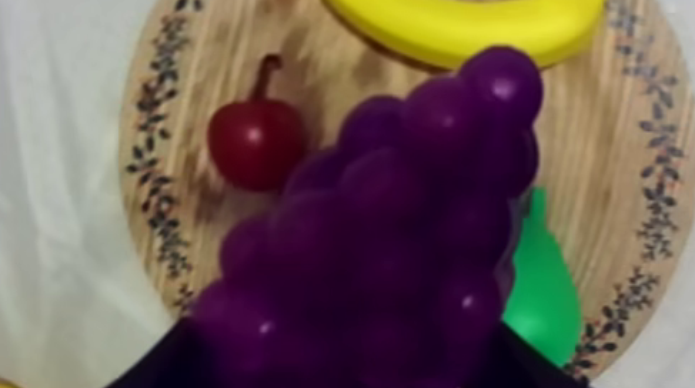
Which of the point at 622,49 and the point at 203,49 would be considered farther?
the point at 203,49

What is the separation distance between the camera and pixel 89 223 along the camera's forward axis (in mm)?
345

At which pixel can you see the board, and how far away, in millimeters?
(271, 9), 297 millimeters

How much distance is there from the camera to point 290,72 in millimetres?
301

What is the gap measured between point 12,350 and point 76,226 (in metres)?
0.14

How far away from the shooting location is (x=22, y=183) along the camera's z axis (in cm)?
35.5

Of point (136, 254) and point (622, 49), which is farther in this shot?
point (136, 254)

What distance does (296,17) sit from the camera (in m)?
0.30

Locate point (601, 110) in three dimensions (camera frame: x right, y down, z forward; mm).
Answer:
(134, -44, 267)

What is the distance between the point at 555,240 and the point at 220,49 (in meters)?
0.21

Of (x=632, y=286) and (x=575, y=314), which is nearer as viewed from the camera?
(x=575, y=314)

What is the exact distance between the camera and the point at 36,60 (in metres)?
0.34

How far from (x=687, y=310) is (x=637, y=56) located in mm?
147

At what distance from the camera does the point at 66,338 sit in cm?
36.2

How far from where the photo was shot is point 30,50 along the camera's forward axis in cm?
34.1

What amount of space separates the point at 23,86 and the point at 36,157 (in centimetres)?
5.4

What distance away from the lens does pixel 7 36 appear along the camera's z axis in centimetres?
34.4

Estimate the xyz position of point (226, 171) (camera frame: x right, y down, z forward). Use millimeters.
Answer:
(-60, -11, 271)
